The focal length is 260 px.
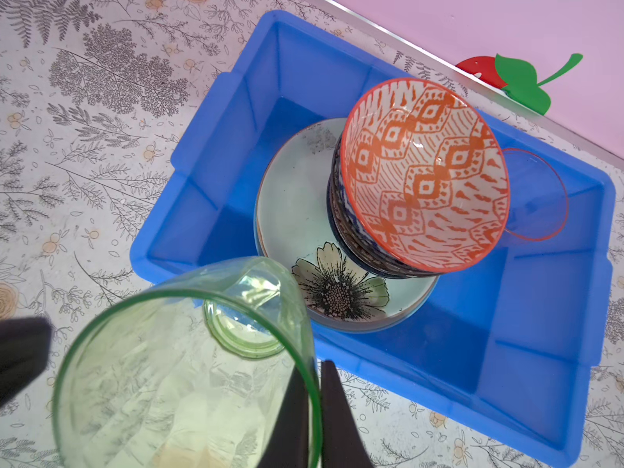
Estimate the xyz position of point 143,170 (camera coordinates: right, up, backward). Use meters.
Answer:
(-0.190, 0.067, -0.298)

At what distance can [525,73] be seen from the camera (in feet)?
1.164

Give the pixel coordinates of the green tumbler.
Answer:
[172, 365]

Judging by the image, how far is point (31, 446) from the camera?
0.246 m

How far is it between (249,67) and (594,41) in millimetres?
395

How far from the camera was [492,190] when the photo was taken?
0.177 meters

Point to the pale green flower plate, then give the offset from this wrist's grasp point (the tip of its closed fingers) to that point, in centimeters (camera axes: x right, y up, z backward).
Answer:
(293, 211), offset (-1.8, 7.0, -16.9)

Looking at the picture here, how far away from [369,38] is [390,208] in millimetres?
286

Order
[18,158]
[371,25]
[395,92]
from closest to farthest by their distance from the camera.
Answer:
[395,92] < [18,158] < [371,25]

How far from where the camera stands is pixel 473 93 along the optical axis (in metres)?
0.363

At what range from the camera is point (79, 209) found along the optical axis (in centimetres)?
28.4

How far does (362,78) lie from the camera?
0.253 m

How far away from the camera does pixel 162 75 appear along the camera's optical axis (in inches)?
12.55

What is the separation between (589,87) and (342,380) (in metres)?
0.468

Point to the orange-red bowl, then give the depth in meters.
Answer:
[423, 174], 0.208 meters

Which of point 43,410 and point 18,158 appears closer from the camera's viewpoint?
point 43,410

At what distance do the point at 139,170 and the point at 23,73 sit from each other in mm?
172

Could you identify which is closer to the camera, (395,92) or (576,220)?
(395,92)

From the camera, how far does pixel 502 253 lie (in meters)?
0.320

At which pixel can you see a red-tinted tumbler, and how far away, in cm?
[532, 194], 29.2 cm

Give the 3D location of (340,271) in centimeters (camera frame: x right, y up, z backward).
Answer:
(2.8, -3.4, -26.3)
